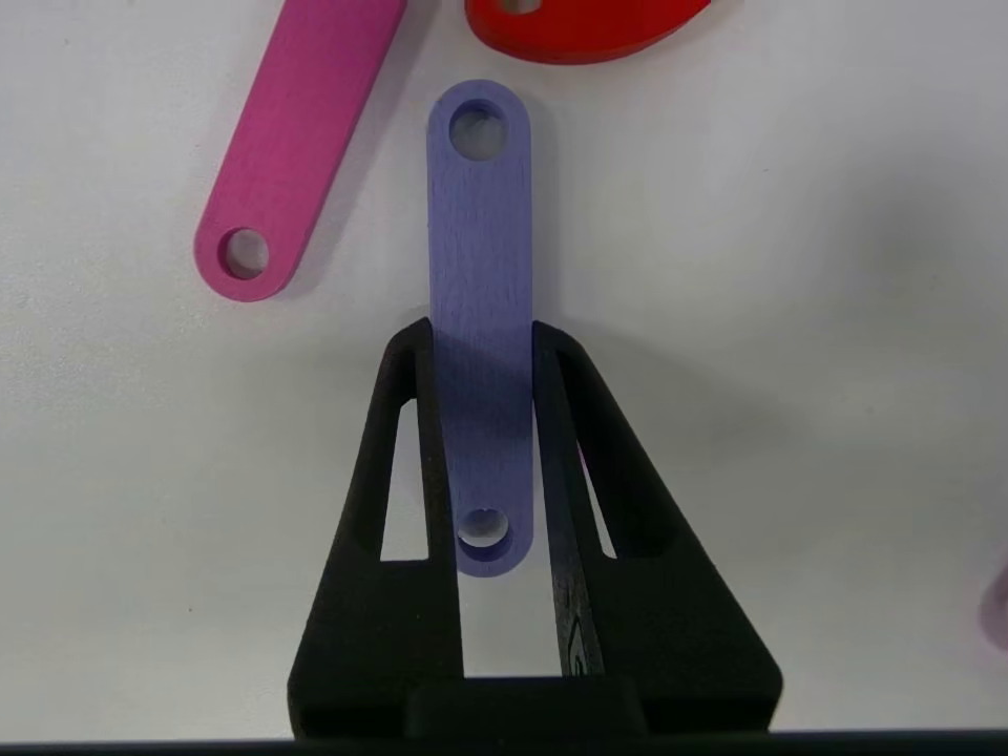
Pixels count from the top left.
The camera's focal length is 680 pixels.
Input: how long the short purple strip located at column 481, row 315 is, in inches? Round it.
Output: 3 inches
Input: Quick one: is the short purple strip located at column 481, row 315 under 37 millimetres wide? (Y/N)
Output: Y
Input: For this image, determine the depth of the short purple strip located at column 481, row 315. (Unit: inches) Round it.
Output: 4 inches
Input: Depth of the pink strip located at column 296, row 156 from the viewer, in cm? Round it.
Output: 12 centimetres
